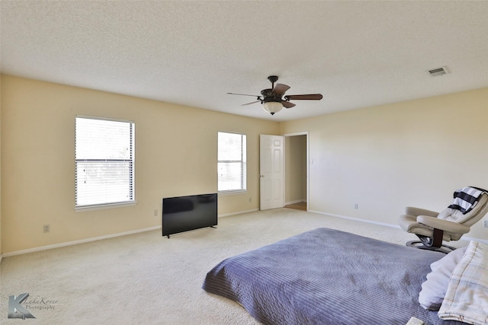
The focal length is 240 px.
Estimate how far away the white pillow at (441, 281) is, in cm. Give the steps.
Endpoints: (455, 249), (427, 310)
Real span ≈ 40.5 cm
Span in pixels = √((455 - 427)² + (310 - 249)²) = 67 px
Distance = focal length · real span / span in pixels = 240 · 40.5 / 67 = 145.1 cm
